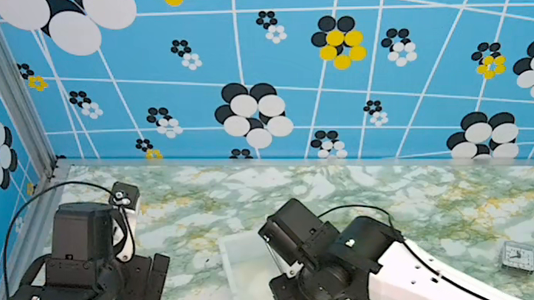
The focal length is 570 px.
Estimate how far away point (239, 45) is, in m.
1.056
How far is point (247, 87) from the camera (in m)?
1.131
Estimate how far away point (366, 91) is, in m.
1.137
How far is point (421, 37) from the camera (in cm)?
104.2
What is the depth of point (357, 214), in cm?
113.6
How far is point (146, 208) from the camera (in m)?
1.149
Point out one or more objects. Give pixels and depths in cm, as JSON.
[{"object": "small grey square box", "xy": [521, 257], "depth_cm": 104.1}]
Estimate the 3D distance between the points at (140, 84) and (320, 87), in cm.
35.8
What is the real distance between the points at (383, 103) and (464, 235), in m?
0.314
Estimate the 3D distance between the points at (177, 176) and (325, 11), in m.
0.459
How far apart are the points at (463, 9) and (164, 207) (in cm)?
67.5
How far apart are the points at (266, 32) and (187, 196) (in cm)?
36.9
